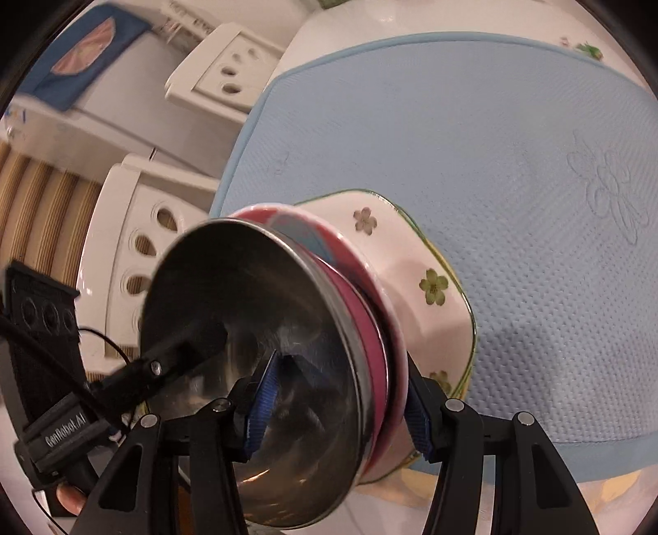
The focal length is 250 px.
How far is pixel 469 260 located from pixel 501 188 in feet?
0.21

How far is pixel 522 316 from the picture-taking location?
12.7cm

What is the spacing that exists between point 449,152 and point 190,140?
0.97m

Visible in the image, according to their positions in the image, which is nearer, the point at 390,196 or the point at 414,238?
the point at 414,238

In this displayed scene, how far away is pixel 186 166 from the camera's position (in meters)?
0.75

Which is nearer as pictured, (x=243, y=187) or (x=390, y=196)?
(x=390, y=196)

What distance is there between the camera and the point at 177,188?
348 millimetres

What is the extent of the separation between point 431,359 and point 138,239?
428 mm

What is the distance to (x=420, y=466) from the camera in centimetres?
13.9

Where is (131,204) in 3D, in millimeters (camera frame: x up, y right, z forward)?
(139, -316, 291)

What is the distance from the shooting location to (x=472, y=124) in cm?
15.7

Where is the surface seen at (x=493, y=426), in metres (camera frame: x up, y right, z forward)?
(-0.046, 0.055, 0.064)

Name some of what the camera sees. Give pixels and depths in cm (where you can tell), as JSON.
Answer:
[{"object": "flowered bowl", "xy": [427, 288], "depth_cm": 12.6}, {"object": "steel bowl", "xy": [251, 361]}, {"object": "blue mat", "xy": [493, 164], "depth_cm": 14.7}]

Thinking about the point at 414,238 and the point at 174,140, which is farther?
the point at 174,140

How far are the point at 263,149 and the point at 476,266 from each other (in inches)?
10.76

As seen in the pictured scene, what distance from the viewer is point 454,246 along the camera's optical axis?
0.16m

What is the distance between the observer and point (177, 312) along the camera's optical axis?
12.5 centimetres

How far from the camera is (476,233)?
0.15 meters
